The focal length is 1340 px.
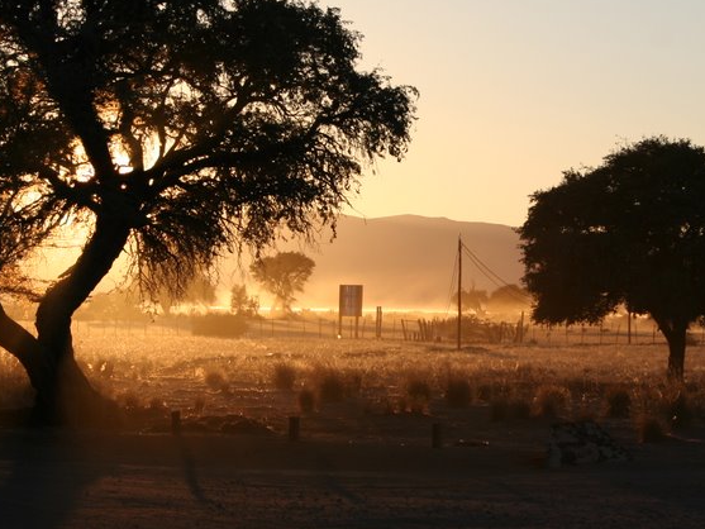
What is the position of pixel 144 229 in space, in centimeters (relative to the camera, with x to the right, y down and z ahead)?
(-425, -72, 2771)

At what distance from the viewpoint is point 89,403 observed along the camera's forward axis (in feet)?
94.5

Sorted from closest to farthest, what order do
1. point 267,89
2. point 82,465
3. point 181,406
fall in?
point 82,465
point 267,89
point 181,406

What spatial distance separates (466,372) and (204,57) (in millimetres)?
25411

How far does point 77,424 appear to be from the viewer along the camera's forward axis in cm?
2852

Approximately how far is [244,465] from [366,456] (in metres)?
2.44

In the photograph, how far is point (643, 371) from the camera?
187 feet

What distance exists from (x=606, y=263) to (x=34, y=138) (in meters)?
24.2

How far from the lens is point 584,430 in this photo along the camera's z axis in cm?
2384

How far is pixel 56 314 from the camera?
2821 centimetres

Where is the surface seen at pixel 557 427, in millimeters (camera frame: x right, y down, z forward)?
(3712, 2941, 24313)

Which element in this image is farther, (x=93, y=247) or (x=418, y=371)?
(x=418, y=371)

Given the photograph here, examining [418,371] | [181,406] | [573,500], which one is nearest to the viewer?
[573,500]

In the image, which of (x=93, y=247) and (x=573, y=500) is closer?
(x=573, y=500)

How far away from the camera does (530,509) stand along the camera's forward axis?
1770cm

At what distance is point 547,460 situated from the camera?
75.7 ft

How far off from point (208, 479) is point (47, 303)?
9.06m

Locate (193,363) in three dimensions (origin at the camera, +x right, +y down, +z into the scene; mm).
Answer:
(-7076, 4402, 60300)

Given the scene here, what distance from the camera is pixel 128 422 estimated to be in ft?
95.9

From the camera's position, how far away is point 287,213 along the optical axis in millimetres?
27167

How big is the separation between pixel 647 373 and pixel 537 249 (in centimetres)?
1178

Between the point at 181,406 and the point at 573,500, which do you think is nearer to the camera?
the point at 573,500

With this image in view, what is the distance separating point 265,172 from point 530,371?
27234 millimetres
